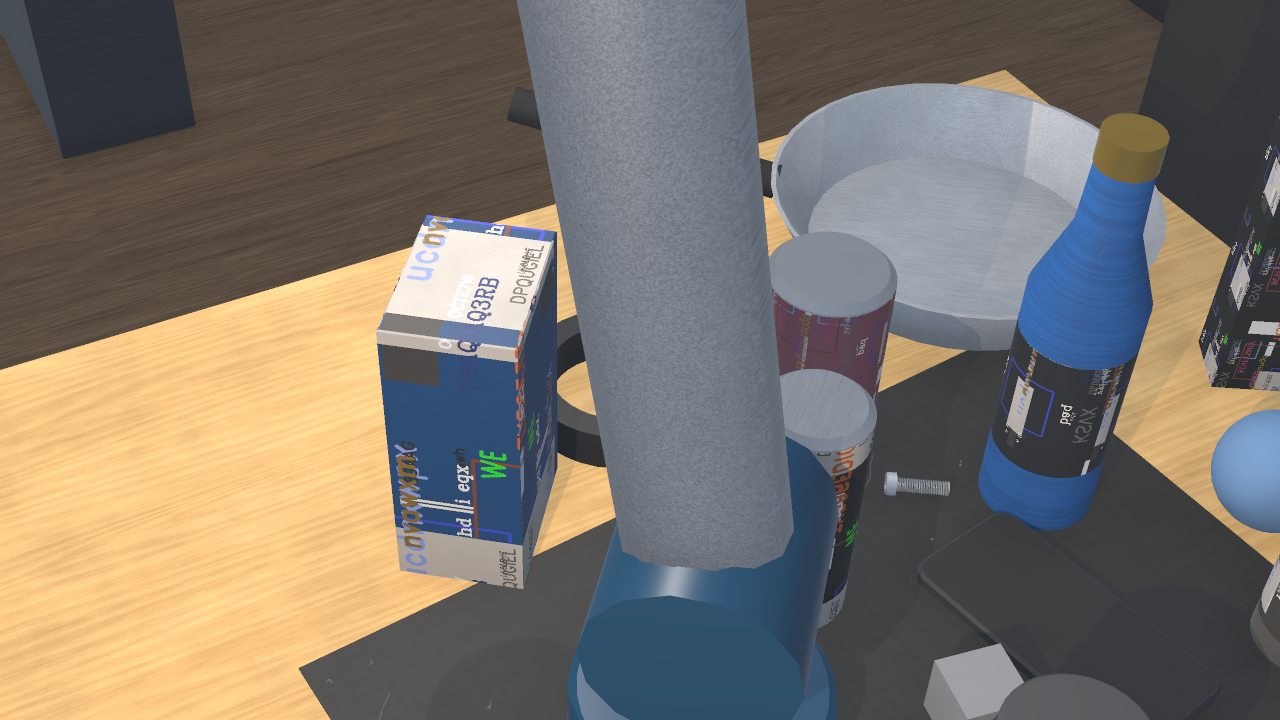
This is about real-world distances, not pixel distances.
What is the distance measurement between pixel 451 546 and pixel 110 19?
1588 millimetres

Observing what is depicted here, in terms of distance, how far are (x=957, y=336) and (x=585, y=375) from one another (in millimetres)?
215

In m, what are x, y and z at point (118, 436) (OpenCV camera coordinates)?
(-0.283, 0.042, 0.895)

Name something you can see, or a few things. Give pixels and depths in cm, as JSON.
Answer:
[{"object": "box", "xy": [471, 398], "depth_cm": 74.0}, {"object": "cube", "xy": [971, 684], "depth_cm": 74.9}]

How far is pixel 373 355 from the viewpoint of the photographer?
0.950m

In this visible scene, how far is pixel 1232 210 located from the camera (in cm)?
127.1

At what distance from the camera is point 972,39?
258.5cm

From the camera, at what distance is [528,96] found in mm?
1019

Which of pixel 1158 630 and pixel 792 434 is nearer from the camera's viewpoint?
pixel 792 434

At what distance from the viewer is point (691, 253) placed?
54.2cm

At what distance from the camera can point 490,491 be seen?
78.0 cm

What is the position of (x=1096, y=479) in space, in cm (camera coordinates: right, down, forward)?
(23.7, 6.2, 85.8)

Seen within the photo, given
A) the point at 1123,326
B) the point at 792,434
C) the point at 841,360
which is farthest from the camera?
the point at 841,360

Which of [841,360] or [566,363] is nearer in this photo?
[841,360]

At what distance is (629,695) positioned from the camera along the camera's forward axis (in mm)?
677

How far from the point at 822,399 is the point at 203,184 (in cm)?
166.8

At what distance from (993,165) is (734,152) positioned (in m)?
0.609

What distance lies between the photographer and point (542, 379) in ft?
2.608
